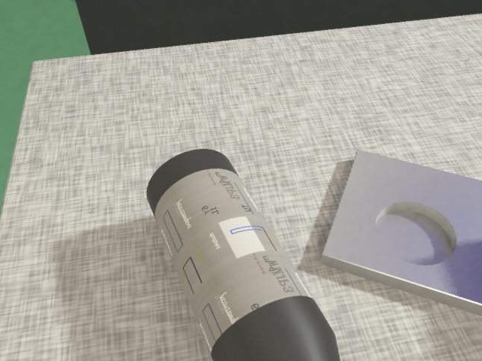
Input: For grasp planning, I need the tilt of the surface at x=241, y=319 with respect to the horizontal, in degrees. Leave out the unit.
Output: 27
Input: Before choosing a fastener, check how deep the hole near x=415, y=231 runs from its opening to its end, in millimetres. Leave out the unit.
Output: 8
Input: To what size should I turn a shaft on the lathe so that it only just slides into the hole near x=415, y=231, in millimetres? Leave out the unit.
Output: 41
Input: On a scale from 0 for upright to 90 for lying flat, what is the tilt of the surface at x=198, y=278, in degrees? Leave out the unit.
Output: 40
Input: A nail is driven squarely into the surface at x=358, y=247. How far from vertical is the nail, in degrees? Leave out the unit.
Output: 0
